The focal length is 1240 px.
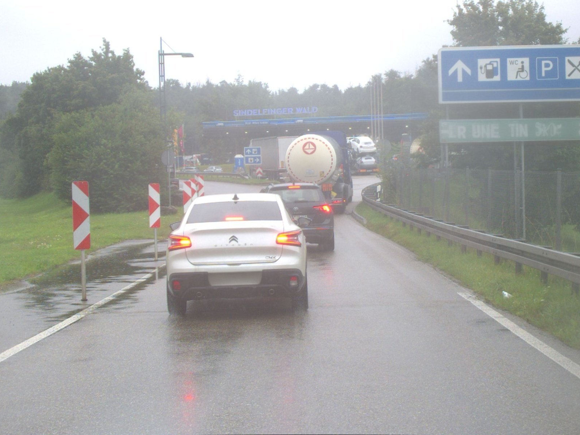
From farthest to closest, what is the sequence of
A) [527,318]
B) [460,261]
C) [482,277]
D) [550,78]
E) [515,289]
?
1. [550,78]
2. [460,261]
3. [482,277]
4. [515,289]
5. [527,318]

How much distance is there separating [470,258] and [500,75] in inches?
438

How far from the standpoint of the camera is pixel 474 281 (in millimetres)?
20152

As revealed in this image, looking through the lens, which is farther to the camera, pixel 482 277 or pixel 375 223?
pixel 375 223

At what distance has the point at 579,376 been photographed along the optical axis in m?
9.99

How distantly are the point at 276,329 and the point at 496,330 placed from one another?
257cm

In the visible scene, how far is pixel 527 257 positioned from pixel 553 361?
22.9ft

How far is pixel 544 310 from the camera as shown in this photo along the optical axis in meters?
15.4

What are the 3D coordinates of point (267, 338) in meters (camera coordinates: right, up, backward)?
(-0.26, -1.38, -14.31)

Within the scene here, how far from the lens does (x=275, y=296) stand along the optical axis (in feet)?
47.8

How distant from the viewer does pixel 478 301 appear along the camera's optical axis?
16.5 m

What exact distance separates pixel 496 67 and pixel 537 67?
111 cm

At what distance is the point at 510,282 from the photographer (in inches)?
731

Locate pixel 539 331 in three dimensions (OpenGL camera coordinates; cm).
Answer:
(264, -120, -1312)

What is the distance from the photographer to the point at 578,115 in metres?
33.8

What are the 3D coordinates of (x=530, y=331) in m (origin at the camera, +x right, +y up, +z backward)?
(2.56, -1.20, -13.21)

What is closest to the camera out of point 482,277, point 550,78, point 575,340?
point 575,340

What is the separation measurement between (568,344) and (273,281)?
3765 millimetres

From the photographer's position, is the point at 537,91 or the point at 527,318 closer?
the point at 527,318

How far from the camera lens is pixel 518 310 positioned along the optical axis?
15.6 m

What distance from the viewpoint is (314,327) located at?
566 inches

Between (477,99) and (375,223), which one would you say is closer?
(477,99)

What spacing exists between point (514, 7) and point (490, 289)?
119 feet
